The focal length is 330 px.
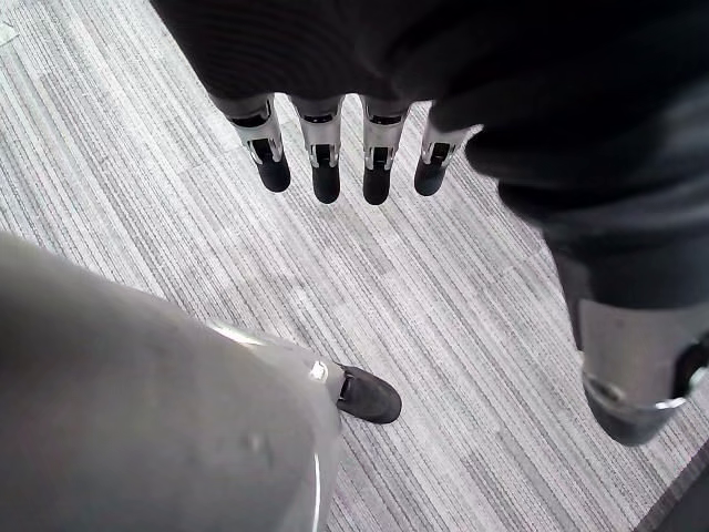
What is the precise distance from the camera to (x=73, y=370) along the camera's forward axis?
12.1 centimetres

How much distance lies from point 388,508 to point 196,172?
0.595 m

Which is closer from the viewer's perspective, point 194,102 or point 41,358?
point 41,358

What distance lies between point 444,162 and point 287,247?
43.3cm

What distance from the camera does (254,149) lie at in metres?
0.137

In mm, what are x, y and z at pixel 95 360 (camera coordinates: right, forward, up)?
(-103, 129, -33)

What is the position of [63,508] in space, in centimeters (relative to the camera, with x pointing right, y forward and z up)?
(-9.9, 10.9, -7.7)

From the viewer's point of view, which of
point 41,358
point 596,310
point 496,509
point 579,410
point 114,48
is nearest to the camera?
point 596,310

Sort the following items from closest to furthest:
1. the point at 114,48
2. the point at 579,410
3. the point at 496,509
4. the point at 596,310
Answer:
the point at 596,310 → the point at 496,509 → the point at 579,410 → the point at 114,48

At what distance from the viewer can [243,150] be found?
58.0 centimetres

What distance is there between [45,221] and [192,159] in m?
0.238

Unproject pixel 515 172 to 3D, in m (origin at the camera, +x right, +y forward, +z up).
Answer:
(0.030, 0.066, 0.020)

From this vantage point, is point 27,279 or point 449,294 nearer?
point 27,279

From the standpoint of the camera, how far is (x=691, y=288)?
0.064 meters

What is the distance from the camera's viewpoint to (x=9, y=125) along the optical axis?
1.815 feet

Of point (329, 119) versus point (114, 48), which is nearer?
point (329, 119)

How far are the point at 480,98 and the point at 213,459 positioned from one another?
18.4 cm

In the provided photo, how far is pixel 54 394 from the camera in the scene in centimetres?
11.3

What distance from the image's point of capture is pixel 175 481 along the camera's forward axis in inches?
5.68

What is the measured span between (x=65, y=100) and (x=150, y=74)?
145 millimetres

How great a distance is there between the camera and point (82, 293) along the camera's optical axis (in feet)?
0.457

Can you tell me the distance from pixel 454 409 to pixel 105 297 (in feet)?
1.601

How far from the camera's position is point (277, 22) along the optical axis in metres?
0.063
